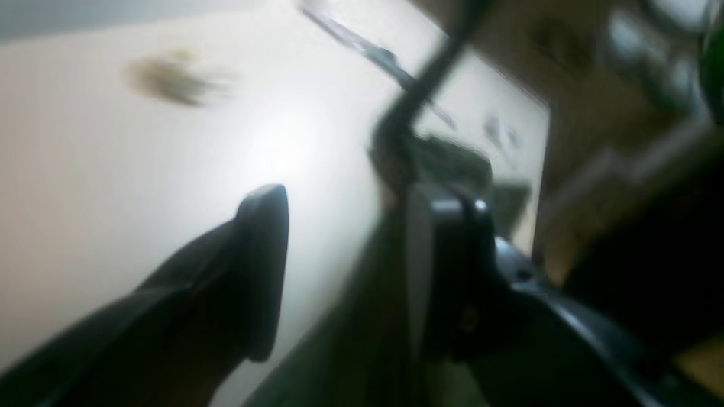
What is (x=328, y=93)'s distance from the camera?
1.916 feet

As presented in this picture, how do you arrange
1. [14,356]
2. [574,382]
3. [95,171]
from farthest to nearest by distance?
[95,171], [14,356], [574,382]

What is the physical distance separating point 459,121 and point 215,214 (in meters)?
0.542

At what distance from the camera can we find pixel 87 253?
28.3 centimetres

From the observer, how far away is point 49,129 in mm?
329

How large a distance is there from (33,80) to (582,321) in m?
0.440

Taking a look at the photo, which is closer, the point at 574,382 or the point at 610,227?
the point at 574,382

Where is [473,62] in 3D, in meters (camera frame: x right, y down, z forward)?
(0.288, -0.362, 1.095)

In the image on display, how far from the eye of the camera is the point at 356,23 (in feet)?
2.609

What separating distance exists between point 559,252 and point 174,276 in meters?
1.112

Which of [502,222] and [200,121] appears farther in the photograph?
[502,222]

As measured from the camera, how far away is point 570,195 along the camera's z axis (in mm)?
941

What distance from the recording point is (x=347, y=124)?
55.9 cm

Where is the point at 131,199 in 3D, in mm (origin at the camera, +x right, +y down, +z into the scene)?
(-181, -3, 326)

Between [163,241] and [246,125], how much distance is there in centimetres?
18.0

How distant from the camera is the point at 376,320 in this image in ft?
1.183

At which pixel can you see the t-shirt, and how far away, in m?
(353, 393), 0.295 m

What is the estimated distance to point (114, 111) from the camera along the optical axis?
1.226ft
